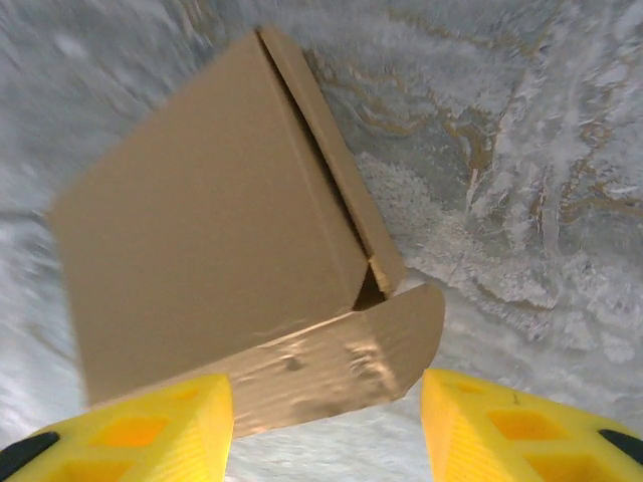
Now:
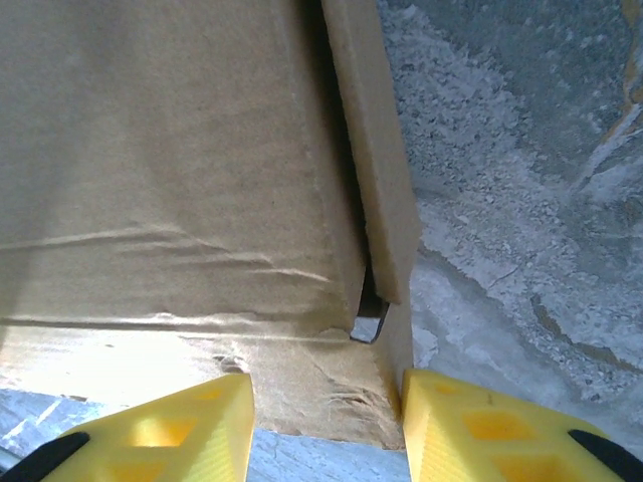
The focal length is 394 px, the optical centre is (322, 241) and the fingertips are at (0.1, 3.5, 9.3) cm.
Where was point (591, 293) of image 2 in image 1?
[501, 268]
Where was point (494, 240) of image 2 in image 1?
[439, 251]
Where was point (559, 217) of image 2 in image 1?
[465, 230]
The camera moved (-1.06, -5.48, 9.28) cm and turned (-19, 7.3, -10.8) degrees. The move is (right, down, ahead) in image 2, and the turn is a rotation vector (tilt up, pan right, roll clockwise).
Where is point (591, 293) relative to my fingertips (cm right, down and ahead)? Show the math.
Match in image 1: (501, 268)
Lens distortion: small
Corrected for the turn = (501, 268) rotated by (19, -7.3, 10.8) degrees = (450, 166)
Parallax in x = 450 - 591 = -141 px
Pixels from centre = 450 - 322 = 128 px
Depth = (focal length × move right - pixels from centre × move ahead) / parallax = (394 × (-1.06) - 128 × 9.28) / (-141) = (-417.64 - 1187.84) / (-141) = -1605.48 / (-141) = 11.4 cm
Right of the camera = (x - centre x) × depth / focal length = (591 - 322) × 11.4 / 394 = 7.8 cm
Down from the camera = (y - centre y) × depth / focal length = (293 - 241) × 11.4 / 394 = 1.5 cm
From the fingertips = (right, down, depth) - fingertips = (7.8, 1.5, 11.4) - (0.1, 3.5, 9.3) = (7.7, -2.0, 2.1) cm
Between the fingers? no
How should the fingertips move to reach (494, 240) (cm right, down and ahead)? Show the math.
Match in image 1: (439, 251)
Lens distortion: small
Corrected for the turn = (439, 251) rotated by (19, -7.3, 10.8) degrees = (398, 137)
Parallax in y = 137 - 240 = -103 px
Pixels from centre = 137 - 241 = -104 px
Depth = (focal length × move down - pixels from centre × move ahead) / parallax = (394 × (-5.48) - (-104) × 9.28) / (-103) = (-2159.12 - (-965.12)) / (-103) = -1194 / (-103) = 11.6 cm
Right of the camera = (x - centre x) × depth / focal length = (494 - 322) × 11.6 / 394 = 5.1 cm
Down from the camera = (y - centre y) × depth / focal length = (240 - 241) × 11.6 / 394 = 0.0 cm
From the fingertips = (right, down, depth) - fingertips = (5.1, 0.0, 11.6) - (0.1, 3.5, 9.3) = (5.0, -3.5, 2.3) cm
Between the fingers? no
